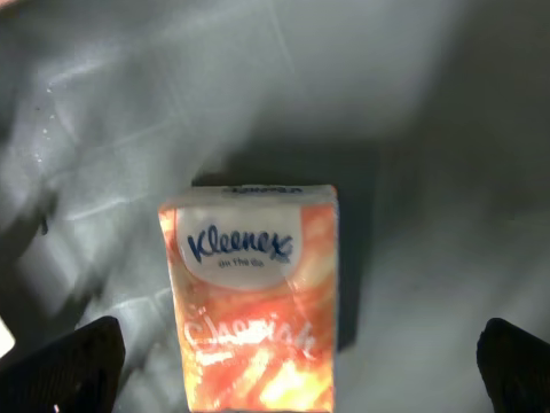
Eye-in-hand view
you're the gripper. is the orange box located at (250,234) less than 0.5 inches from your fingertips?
No
